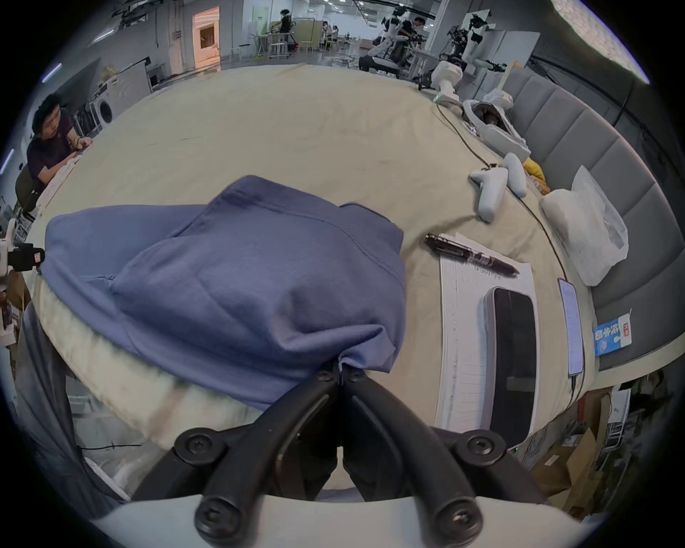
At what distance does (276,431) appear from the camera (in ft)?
0.169

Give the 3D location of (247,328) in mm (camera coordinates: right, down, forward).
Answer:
(-57, 32, 110)

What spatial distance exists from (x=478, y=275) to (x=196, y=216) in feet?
0.948

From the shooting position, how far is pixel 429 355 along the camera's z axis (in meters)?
0.151

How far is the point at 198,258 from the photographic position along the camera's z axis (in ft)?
0.412

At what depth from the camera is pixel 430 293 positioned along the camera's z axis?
17.5 centimetres

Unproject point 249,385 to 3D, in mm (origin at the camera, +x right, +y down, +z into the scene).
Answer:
(-60, 72, 110)

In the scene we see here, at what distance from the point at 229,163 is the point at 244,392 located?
254 mm

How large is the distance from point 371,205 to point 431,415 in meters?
0.209

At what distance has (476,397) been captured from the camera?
140 mm

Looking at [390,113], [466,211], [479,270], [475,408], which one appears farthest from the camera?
[390,113]

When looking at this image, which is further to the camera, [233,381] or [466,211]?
[466,211]

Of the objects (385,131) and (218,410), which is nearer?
(218,410)

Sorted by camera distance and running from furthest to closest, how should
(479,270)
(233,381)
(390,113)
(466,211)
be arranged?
(390,113) > (466,211) > (479,270) > (233,381)

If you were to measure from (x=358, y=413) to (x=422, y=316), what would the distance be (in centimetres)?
11.7

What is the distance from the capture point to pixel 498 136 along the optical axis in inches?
13.13

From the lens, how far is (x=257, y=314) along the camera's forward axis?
10.8 centimetres

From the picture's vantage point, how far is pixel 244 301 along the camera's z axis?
0.361 ft

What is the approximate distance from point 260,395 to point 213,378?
36 mm

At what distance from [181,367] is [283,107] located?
434 mm

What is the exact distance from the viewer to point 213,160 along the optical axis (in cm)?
20.9

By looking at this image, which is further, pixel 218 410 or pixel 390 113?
pixel 390 113

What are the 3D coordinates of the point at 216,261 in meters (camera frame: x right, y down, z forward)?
(-0.090, -0.009, 0.126)
